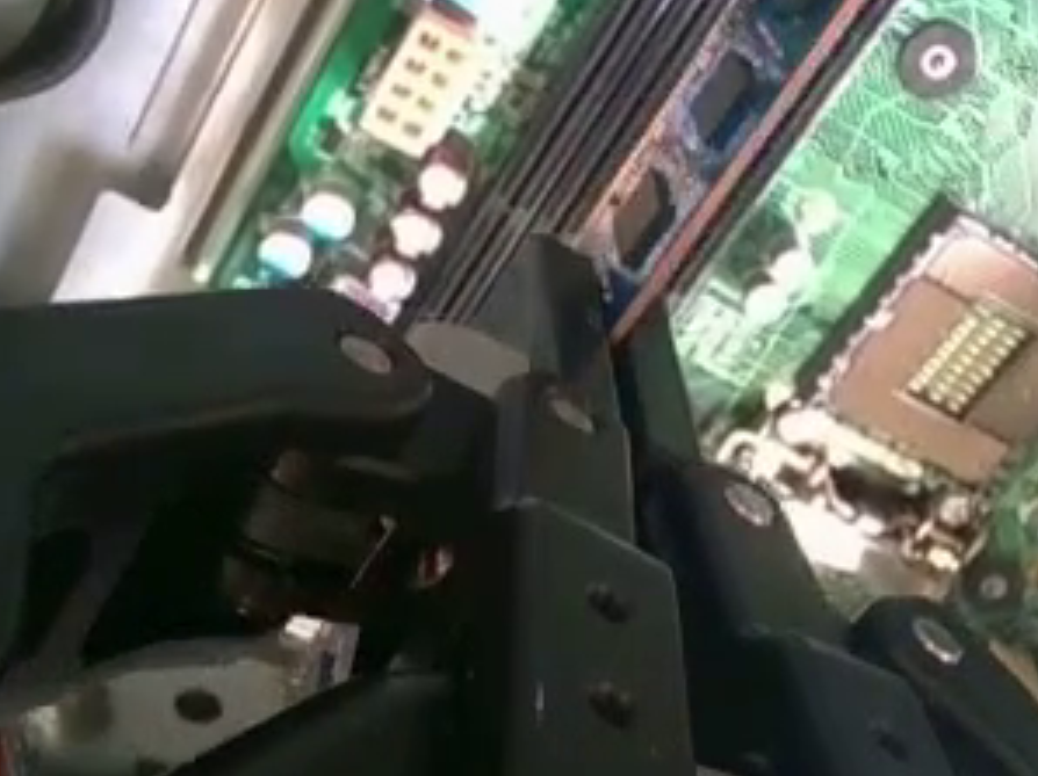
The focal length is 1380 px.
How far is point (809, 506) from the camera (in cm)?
24.3
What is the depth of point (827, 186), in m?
0.219
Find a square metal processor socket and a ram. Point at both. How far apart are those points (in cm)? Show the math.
Square metal processor socket: pixel (966, 353), depth ≈ 23.4 cm
Ram: pixel (792, 43), depth ≈ 19.9 cm
Gap in the image plane ≈ 5.7 cm
Depth gap = 23.4 - 19.9 = 3.5 cm
Straight-line distance = sqrt(gap in the image plane^2 + depth gap^2) = sqrt(5.7^2 + 3.5^2) = 6.7 cm
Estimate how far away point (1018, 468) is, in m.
0.247
